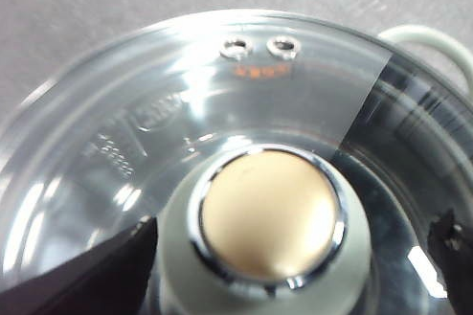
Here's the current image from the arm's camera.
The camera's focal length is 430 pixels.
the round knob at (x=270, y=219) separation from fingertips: 0.5 inches
